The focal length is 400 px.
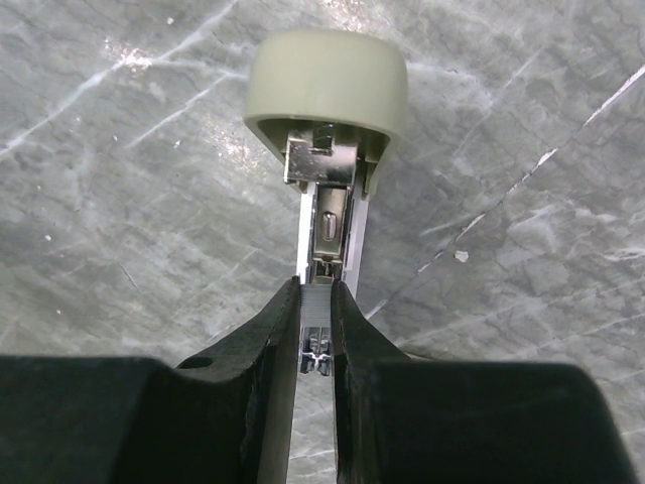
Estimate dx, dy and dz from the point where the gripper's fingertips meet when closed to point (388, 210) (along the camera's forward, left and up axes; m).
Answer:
(0.036, -0.033, 0.032)

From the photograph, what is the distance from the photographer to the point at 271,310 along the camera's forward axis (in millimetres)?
110

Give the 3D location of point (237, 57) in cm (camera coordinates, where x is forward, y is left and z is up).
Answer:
(16.6, 3.9, 7.7)

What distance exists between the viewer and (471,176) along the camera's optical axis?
177mm

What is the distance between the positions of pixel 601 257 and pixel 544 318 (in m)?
0.039

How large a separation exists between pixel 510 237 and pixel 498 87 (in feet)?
0.221

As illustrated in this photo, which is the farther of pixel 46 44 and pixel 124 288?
pixel 124 288

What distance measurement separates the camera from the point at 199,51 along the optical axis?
16.6cm

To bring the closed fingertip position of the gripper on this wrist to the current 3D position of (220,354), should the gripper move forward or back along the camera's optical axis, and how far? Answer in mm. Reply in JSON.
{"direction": "back", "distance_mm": 70}

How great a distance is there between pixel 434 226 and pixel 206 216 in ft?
0.359

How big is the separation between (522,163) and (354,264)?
0.086 meters

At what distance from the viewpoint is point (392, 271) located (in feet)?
0.641

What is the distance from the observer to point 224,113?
174 millimetres

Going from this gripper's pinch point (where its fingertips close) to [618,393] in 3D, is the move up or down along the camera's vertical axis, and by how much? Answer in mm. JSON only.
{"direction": "down", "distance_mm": 64}

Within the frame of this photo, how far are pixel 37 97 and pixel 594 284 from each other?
274 mm

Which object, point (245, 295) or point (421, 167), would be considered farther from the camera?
point (245, 295)

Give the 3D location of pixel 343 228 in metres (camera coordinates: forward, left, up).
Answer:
(0.146, -0.005, 0.004)

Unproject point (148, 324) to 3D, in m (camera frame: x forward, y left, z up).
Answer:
(0.217, 0.100, -0.046)

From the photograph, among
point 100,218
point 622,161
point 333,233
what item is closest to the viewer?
point 333,233

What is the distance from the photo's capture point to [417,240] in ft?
0.620

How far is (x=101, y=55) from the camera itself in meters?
0.170

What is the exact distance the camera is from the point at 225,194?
0.616 ft

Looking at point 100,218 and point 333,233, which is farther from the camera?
point 100,218

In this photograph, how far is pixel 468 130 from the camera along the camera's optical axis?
0.557 ft

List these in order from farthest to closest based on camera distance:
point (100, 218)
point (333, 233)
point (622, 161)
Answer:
point (100, 218)
point (622, 161)
point (333, 233)

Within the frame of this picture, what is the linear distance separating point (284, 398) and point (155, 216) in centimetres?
13.3

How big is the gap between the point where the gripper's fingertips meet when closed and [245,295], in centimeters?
7.0
